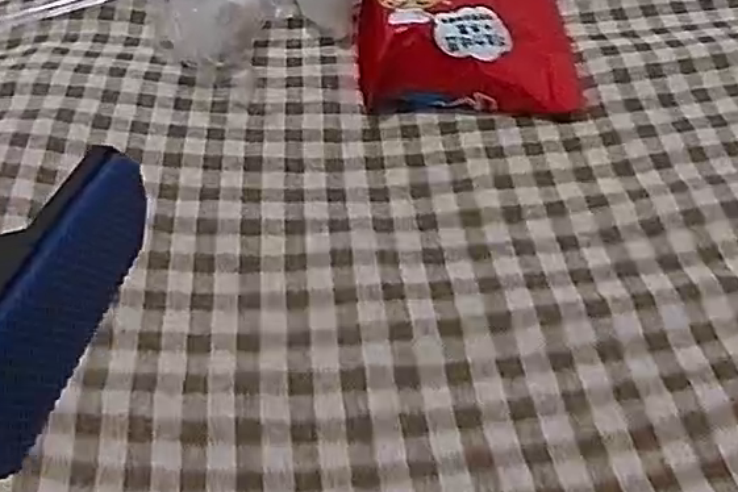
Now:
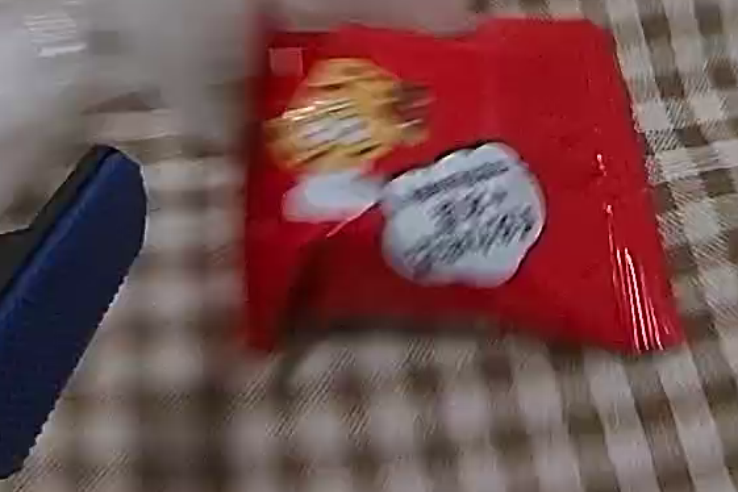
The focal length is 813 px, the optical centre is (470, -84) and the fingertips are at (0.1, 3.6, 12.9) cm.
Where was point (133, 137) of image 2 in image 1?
[258, 77]
